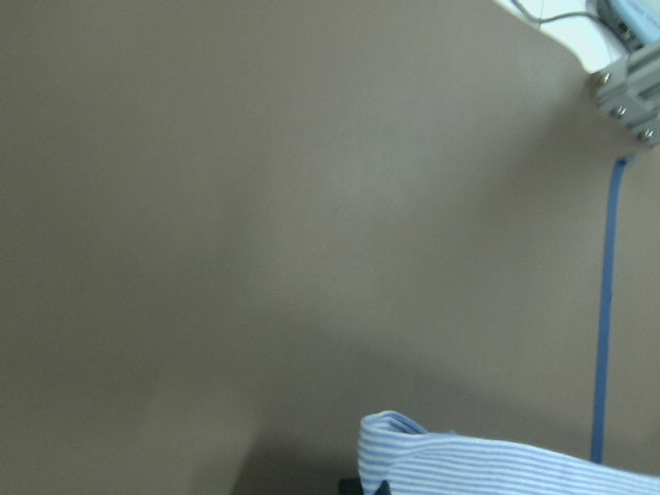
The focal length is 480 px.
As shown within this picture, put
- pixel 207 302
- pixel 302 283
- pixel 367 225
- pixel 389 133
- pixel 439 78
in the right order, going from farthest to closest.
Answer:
pixel 439 78 > pixel 389 133 > pixel 367 225 > pixel 302 283 > pixel 207 302

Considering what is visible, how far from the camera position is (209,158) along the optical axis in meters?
0.206

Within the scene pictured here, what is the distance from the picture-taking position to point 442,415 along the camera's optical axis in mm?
227

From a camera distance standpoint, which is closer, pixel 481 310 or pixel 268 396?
pixel 268 396

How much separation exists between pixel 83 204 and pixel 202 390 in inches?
3.26

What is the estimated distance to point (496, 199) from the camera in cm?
28.0

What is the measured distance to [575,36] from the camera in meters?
0.556

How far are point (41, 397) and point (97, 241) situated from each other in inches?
2.22

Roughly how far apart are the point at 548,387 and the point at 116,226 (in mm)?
231

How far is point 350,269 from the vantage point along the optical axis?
8.82 inches

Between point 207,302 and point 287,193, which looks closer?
point 207,302

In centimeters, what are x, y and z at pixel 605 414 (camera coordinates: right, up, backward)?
(15.9, -9.5, -27.7)

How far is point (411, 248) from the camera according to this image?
0.243 m

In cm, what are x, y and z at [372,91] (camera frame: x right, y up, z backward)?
(2.3, 8.5, -25.7)

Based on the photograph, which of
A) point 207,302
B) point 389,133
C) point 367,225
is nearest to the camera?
point 207,302

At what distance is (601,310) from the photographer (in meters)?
0.297

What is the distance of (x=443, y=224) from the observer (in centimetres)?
25.7

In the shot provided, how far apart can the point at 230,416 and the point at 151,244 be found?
73 mm

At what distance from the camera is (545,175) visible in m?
0.305

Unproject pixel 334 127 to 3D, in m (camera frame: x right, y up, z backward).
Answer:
(0.002, 0.062, -0.240)

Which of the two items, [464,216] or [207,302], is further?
[464,216]

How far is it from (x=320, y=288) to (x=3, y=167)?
0.129m

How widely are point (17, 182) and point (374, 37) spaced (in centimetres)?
19.2
